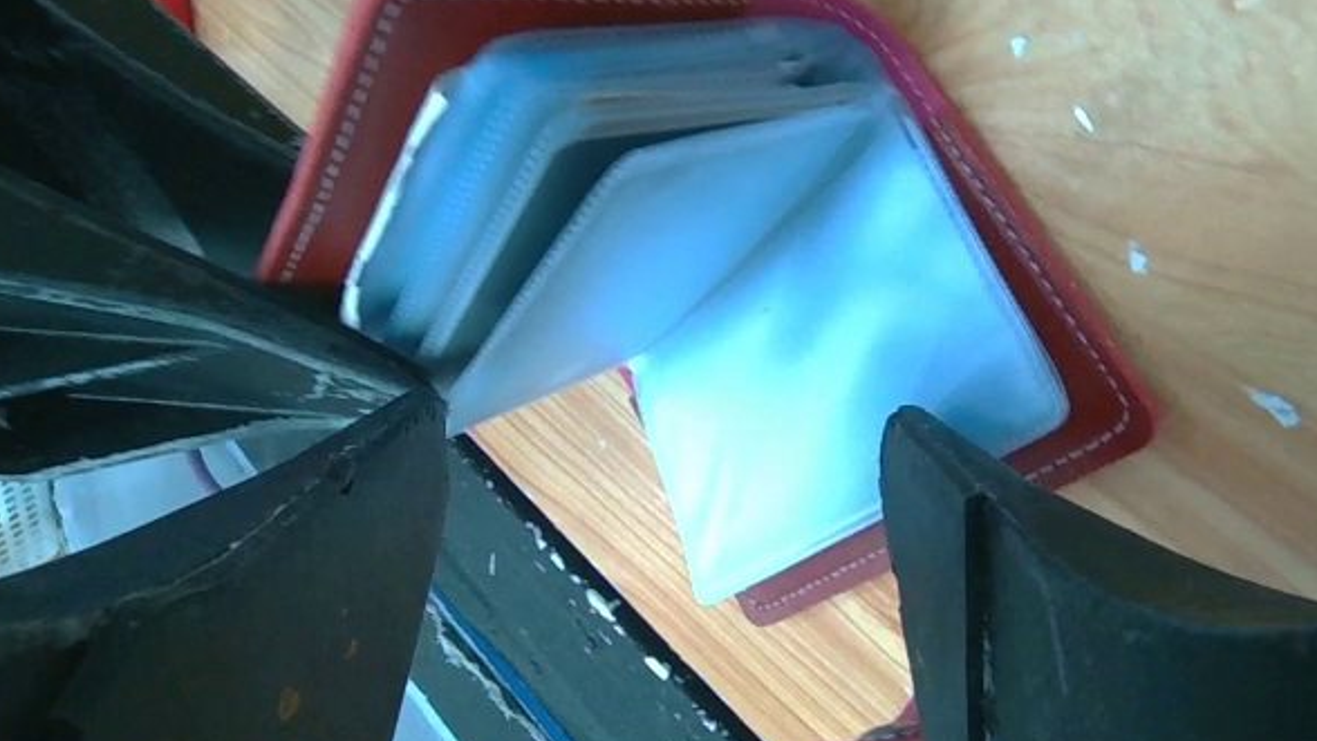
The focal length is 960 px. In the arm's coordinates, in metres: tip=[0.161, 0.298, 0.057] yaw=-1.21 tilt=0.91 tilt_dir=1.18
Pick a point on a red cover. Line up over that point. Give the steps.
Red cover: at (442, 3)
Spot straight below the gripper: (800, 357)
Offset right in the image ≈ 0.001 m
Offset up in the image ≈ 0.062 m
Image right, in the arm's axes = (cos(yaw), sin(yaw)) = (cos(-1.21), sin(-1.21)) = (0.353, -0.936)
Image up, in the arm's axes = (-sin(yaw), cos(yaw)) = (0.936, 0.353)
Move = offset right · image right + offset up · image up = 0.001 · (0.353, -0.936) + 0.062 · (0.936, 0.353) = (0.058, 0.021) m
New position = tip + move = (0.161, 0.298) + (0.058, 0.021) = (0.219, 0.319) m
Distance to move = √(0.058² + 0.021²) = 0.062 m
Lined up before the move (within 0.02 m)? 0.062 ≥ 0.02, so no
